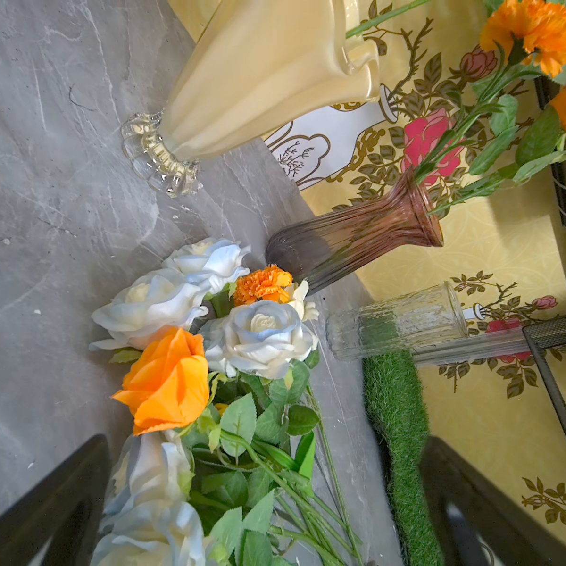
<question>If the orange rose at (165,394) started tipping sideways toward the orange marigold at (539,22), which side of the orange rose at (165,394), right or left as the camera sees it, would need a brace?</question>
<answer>right</answer>
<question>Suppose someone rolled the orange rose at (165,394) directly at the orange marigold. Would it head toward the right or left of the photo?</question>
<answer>right</answer>
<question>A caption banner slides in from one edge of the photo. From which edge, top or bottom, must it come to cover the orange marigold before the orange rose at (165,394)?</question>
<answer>top</answer>
